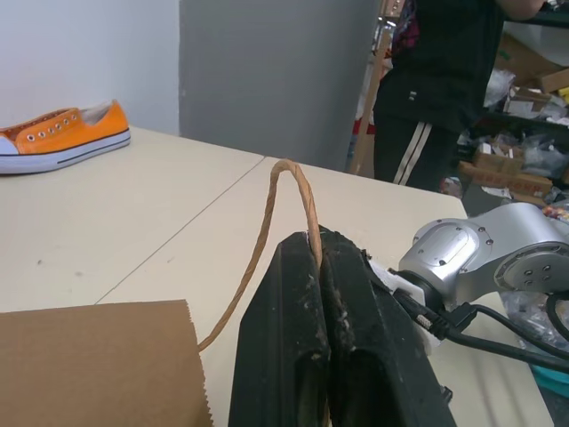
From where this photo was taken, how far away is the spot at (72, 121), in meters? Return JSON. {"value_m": 0.550}
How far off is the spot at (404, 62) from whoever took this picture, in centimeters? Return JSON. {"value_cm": 93.5}
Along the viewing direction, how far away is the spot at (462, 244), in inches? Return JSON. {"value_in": 10.1}
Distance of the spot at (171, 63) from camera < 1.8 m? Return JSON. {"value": true}
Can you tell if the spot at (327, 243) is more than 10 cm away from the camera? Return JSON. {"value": false}
